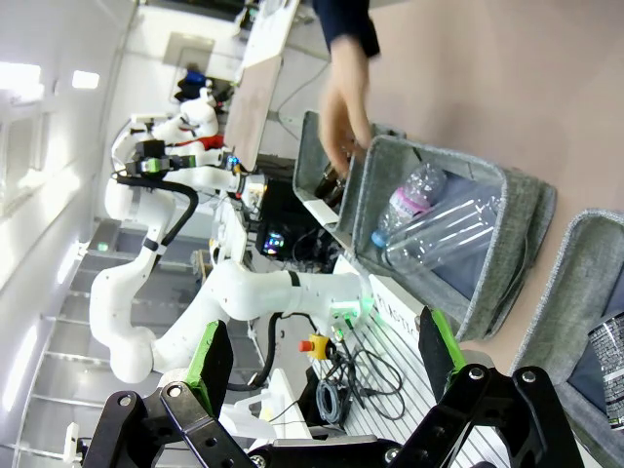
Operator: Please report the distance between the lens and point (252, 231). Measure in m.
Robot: 2.21 meters
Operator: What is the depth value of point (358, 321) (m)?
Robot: 0.97 meters
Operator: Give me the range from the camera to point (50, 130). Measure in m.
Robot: 2.63 meters
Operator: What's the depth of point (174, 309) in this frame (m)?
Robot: 4.26 meters
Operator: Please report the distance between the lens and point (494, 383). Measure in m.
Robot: 0.09 meters
